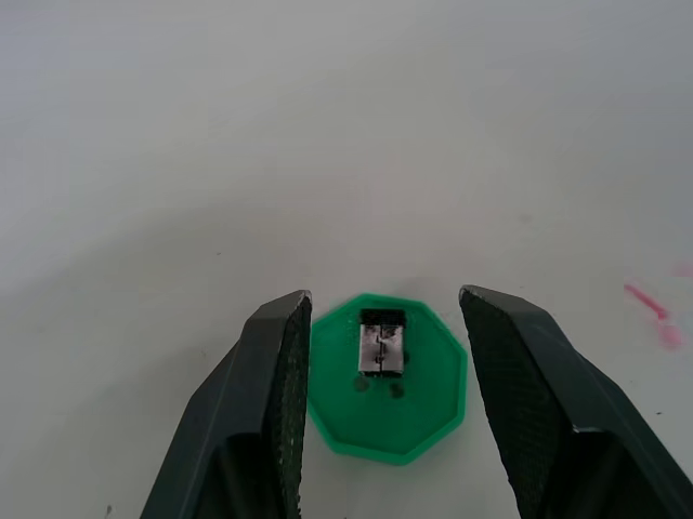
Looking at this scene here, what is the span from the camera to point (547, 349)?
66 millimetres

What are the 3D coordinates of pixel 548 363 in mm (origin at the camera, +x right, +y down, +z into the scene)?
(31, 16, 64)

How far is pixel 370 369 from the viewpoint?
0.372ft

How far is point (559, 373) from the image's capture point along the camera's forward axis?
6.2cm

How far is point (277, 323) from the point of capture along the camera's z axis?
0.241ft

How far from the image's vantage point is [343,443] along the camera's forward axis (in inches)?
4.17

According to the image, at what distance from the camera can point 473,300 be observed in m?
0.093

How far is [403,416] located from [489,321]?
0.041 metres

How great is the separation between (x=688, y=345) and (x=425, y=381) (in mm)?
90

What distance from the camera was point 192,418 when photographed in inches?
2.41

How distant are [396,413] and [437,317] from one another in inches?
1.53

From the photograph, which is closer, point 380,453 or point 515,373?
point 515,373

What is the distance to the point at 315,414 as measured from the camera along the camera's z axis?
111 millimetres

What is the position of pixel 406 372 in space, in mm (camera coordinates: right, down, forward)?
(17, 31, 117)

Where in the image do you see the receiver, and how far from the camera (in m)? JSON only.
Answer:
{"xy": [381, 345], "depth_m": 0.117}

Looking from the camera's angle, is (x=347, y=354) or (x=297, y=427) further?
(x=347, y=354)
